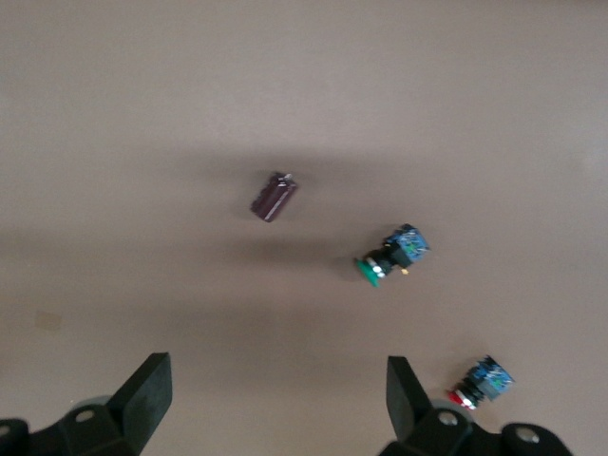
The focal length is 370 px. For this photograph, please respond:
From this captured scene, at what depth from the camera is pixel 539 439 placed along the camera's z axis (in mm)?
92

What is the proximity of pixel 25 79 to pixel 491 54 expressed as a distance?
49.3 cm

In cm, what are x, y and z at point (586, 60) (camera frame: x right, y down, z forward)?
(30.6, -18.5, 39.8)

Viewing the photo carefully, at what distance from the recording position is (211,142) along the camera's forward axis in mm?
402

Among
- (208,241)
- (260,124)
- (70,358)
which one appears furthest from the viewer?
(70,358)

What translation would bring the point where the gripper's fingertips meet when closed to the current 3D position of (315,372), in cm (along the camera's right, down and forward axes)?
(2.3, 12.8, 31.6)

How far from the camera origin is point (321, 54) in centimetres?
38.5

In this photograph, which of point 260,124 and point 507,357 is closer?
point 260,124

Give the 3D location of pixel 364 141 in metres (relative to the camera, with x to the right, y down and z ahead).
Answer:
(0.064, -0.098, 0.409)

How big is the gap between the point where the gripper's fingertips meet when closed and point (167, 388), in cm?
4.8

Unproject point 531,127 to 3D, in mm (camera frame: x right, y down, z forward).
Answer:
(255, -115, 413)

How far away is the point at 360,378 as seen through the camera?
1.591ft

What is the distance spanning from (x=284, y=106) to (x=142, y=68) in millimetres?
152

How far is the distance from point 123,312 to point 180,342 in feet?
0.26

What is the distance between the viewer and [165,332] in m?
0.46

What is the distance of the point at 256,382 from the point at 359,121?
1.152 feet

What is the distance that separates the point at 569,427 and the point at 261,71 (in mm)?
630

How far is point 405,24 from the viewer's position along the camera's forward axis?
15.02 inches

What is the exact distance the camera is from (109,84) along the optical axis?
1.258ft

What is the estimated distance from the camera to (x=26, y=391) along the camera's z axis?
1.537ft

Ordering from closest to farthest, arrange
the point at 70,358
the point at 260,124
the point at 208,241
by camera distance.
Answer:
the point at 260,124 → the point at 208,241 → the point at 70,358

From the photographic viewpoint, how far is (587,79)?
0.40m

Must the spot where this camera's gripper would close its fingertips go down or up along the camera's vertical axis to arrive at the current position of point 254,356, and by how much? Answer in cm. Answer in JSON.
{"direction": "down", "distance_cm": 10.3}

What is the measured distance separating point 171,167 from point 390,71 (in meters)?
0.26

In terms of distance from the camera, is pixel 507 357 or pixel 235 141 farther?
pixel 507 357

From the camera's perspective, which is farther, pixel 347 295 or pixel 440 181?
pixel 347 295

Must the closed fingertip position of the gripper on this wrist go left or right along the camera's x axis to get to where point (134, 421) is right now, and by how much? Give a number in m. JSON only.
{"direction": "left", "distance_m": 0.045}
